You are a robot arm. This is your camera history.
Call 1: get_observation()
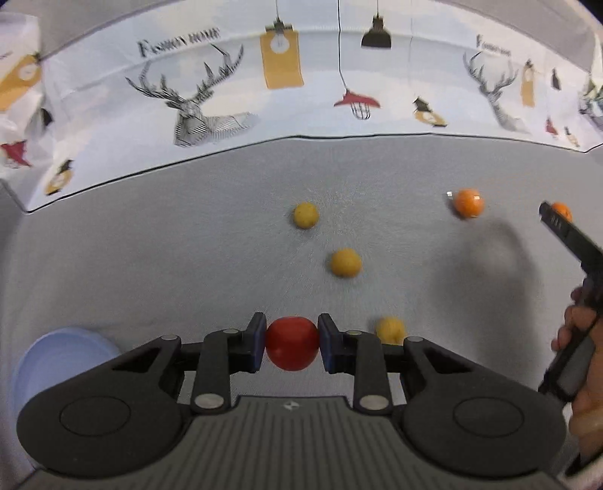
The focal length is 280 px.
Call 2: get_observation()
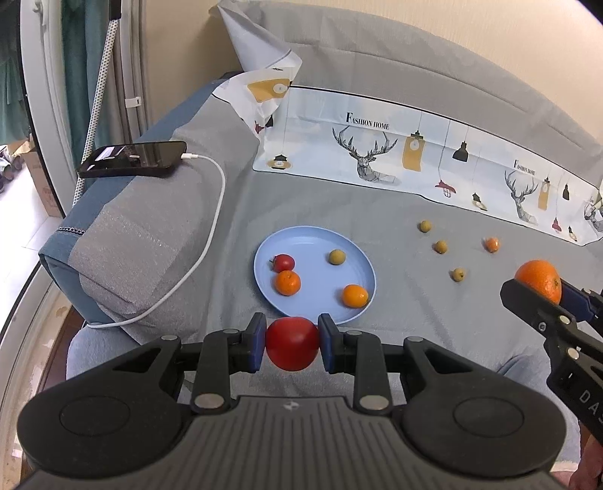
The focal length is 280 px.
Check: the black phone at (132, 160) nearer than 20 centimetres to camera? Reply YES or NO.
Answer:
NO
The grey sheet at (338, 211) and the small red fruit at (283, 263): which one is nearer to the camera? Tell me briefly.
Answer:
Closer: the small red fruit
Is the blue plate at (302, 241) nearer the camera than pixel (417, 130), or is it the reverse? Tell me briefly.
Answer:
The blue plate at (302, 241).
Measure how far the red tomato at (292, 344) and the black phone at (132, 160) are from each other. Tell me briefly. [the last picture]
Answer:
Estimated: 33.4 centimetres.
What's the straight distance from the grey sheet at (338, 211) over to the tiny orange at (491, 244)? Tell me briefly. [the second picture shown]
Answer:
Roughly 40.8 centimetres.
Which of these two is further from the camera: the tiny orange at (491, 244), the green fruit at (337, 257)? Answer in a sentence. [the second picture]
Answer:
My answer is the tiny orange.
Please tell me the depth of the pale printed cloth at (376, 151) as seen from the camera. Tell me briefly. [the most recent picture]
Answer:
75.6 centimetres from the camera.
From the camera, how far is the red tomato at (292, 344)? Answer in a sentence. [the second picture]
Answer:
The red tomato at (292, 344) sits about 12.7 centimetres away.
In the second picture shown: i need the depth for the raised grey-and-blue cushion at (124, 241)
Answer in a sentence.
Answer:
I'd estimate 24.5 centimetres.
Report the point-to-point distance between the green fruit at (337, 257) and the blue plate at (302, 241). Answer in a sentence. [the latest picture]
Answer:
That's roughly 7.0 centimetres.
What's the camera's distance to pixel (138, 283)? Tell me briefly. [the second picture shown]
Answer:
About 23.7 centimetres.
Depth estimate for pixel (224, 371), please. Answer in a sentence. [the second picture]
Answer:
It's 7.4 centimetres away.
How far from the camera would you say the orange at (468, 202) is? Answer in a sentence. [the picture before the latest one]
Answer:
Its depth is about 29.1 centimetres.
